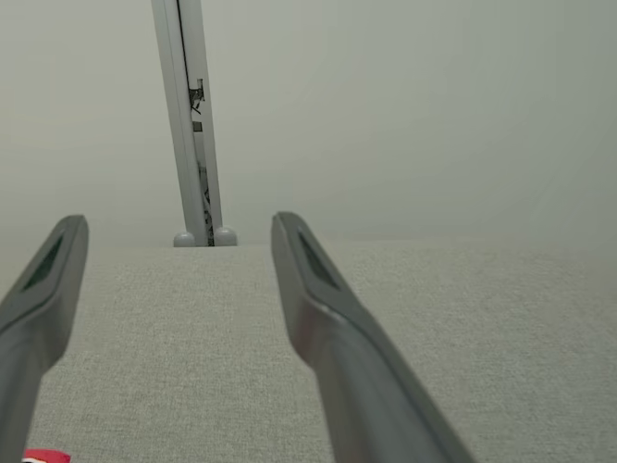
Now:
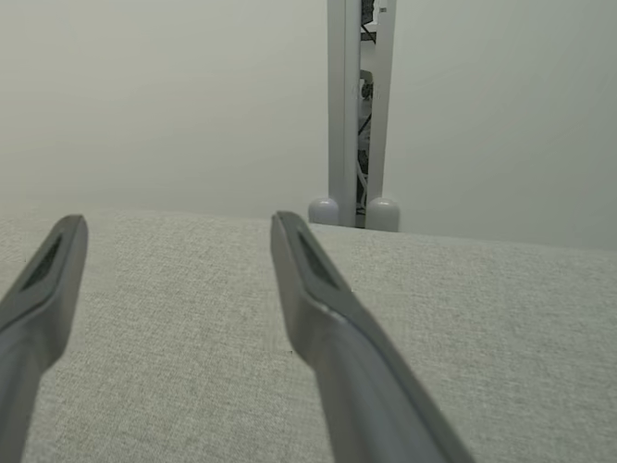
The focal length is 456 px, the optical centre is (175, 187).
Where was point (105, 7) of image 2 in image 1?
[0, 98]
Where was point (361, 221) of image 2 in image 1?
[211, 245]
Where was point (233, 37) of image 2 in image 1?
[102, 118]
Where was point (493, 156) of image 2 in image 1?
[287, 189]
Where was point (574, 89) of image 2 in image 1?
[325, 143]
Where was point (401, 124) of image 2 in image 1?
[227, 173]
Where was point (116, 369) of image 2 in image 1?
hidden
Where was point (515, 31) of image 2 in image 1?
[284, 108]
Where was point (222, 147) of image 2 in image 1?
[103, 199]
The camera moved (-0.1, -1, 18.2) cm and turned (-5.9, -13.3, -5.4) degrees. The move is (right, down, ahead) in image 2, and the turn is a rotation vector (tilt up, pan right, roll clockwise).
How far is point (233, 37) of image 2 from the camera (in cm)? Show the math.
Same point in image 1: (102, 118)
Lens distortion: small
Without the rotation = (102, 118) rotated by (5.9, 13.3, 5.4) degrees = (217, 68)
Disparity in y = 68 − 37 = 31 px
Pixels from centre = 68 − 187 = -119 px
Depth = (focal length × move down − pixels from centre × move ahead) / disparity = (456 × (-1) − (-119) × 18.2) / 31 = (-456 − (-2165.8)) / 31 = 1709.8 / 31 = 55.2 cm
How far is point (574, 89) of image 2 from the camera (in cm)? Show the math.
Same point in image 1: (325, 143)
Lens distortion: too large to triangulate
Depth ≈ 44.5 cm
